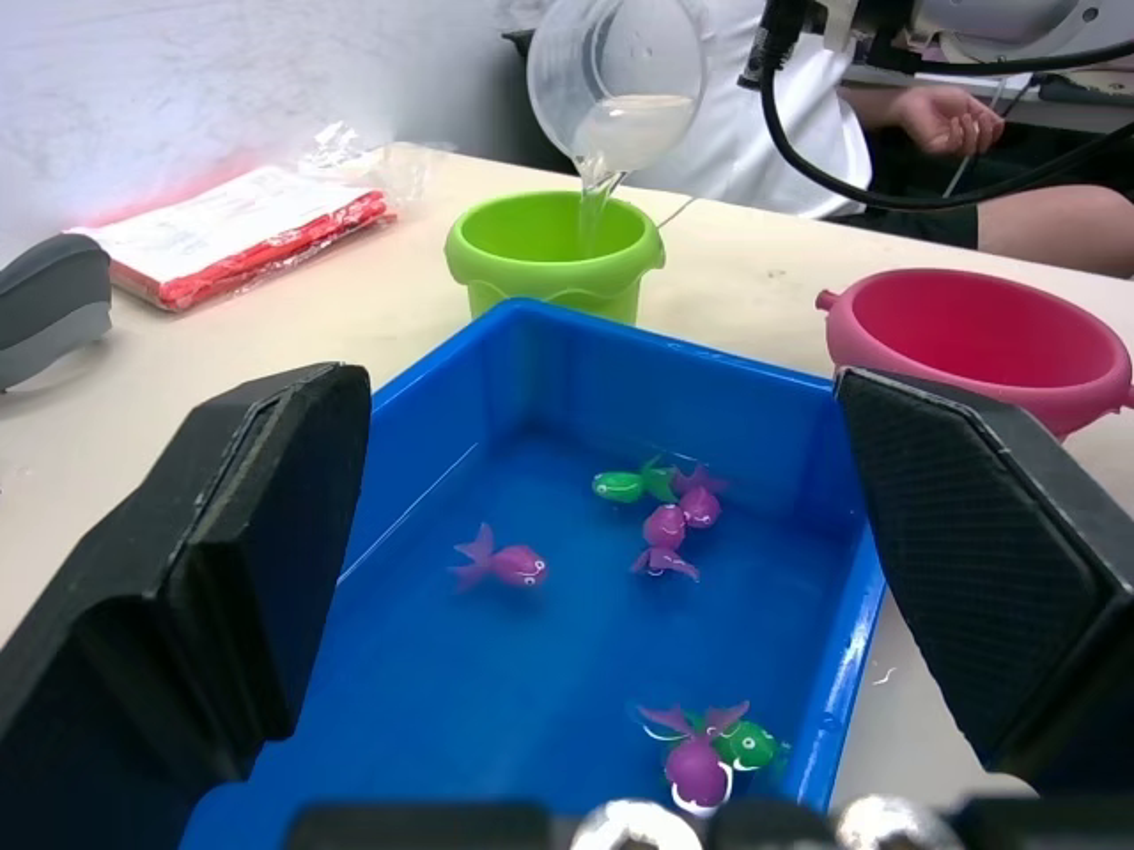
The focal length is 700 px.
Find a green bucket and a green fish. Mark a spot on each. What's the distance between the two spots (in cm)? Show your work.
Green bucket: pixel (537, 266), depth ≈ 33.4 cm
Green fish: pixel (624, 487), depth ≈ 30.7 cm
Gap across the image ≈ 11.1 cm
Depth gap = 33.4 - 30.7 = 2.7 cm
Straight-line distance = √(gap across the image² + depth gap²) = √(11.1² + 2.7²) = 11.4 cm
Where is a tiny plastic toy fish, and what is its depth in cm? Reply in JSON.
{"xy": [699, 491], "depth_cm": 30.4}
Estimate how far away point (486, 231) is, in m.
0.399
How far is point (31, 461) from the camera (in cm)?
37.1
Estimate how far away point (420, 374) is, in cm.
27.8
